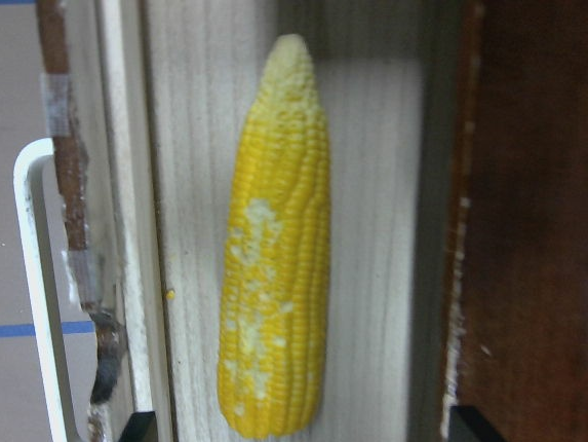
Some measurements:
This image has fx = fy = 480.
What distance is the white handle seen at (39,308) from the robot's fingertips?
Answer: 14.3cm
